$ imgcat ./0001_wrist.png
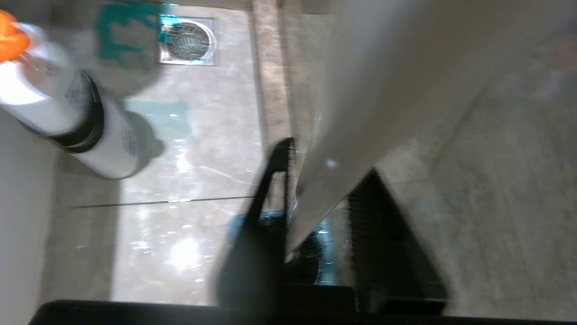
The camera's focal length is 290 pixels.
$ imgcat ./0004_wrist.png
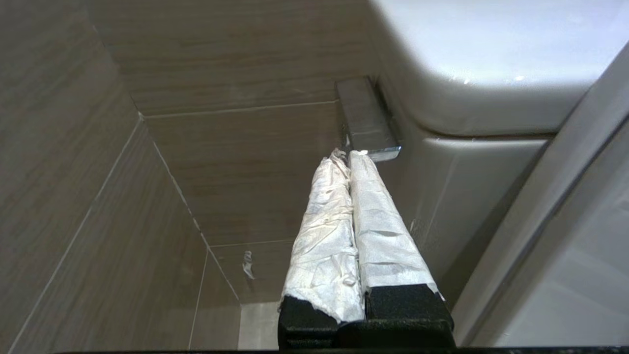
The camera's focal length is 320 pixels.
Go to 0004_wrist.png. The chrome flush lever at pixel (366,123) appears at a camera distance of 0.20 m.
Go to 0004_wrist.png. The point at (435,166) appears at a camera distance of 0.17 m.
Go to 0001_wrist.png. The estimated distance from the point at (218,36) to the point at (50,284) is 0.46 m.
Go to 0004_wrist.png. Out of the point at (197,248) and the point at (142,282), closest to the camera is the point at (142,282).
